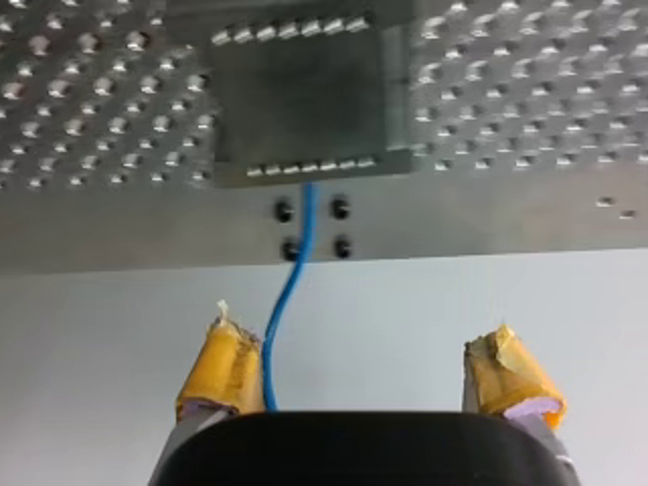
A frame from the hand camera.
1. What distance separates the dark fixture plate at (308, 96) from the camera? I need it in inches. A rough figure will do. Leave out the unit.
11
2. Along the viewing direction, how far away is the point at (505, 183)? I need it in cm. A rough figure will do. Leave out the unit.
31
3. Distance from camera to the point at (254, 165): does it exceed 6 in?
Yes
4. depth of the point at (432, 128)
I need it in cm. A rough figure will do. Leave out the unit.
29
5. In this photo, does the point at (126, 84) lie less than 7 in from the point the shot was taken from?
No
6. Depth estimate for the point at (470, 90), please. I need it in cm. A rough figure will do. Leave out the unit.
27
